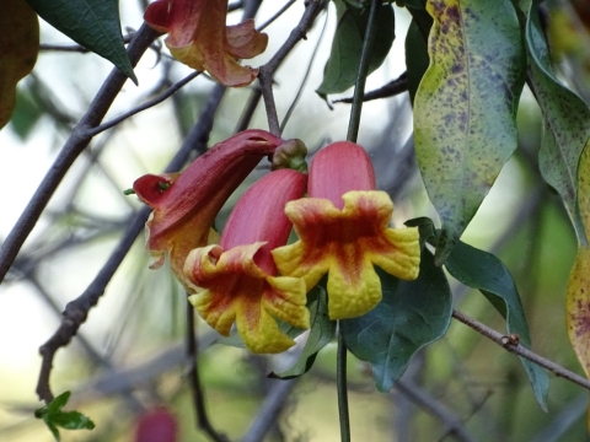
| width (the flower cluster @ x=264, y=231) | 2.3 inches |
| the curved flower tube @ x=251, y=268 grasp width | 1.0 inches |
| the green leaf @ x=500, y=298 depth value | 11.7 inches |
